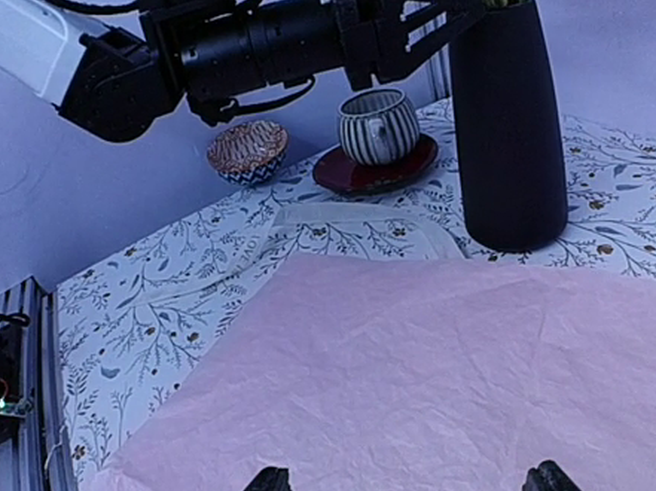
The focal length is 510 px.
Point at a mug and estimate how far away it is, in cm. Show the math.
Pixel: (377, 119)
Edges: (339, 127), (418, 127)
Size in the image = 418 − 339 = 79 px
Physical size ≈ 9.4 cm
Depth = focal length × physical size ÷ size in the image = 510 × 9.4 ÷ 79 = 60.7 cm
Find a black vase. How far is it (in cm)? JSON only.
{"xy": [503, 84], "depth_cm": 36.4}
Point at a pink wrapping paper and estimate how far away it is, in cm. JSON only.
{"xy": [406, 387], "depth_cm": 34.2}
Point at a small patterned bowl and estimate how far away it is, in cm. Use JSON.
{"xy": [247, 151], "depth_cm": 70.0}
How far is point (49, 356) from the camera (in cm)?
43.4
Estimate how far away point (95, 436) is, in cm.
33.8
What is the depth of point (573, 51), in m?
0.62
